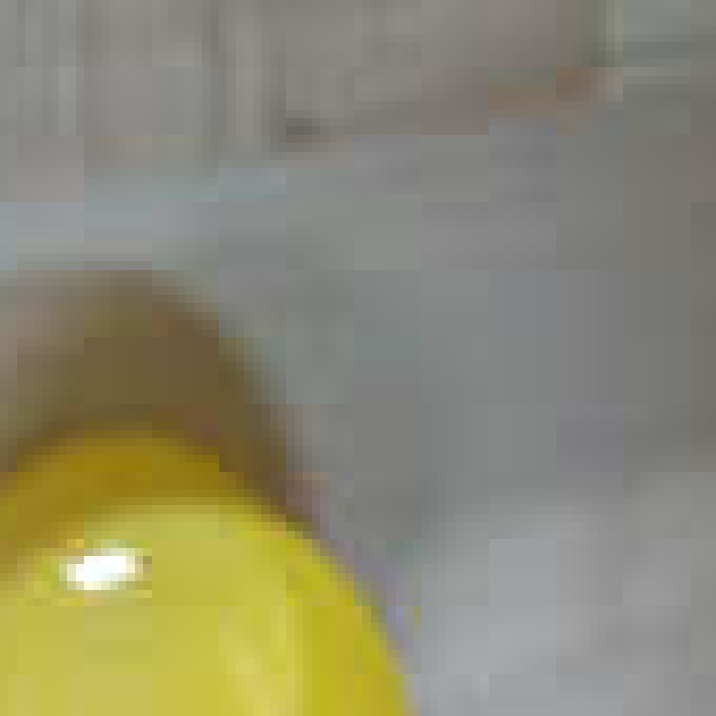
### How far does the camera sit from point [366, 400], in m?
It's 0.233 meters away.

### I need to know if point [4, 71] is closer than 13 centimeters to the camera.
No

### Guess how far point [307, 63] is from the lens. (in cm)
The depth is 20.8 centimeters.

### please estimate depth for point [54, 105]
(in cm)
Roughly 19.0 centimeters from the viewpoint.

